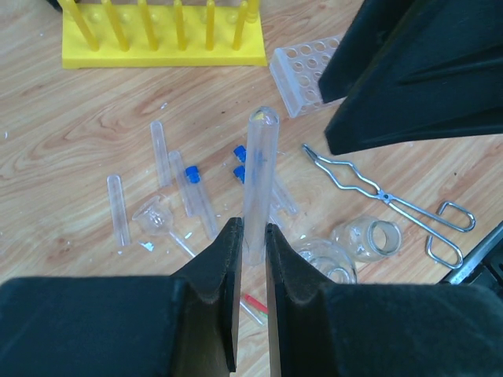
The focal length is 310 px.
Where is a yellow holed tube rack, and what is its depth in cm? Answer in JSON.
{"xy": [105, 34], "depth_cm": 34.7}
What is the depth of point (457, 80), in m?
0.10
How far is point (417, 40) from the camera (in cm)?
9.4
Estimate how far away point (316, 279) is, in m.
0.08
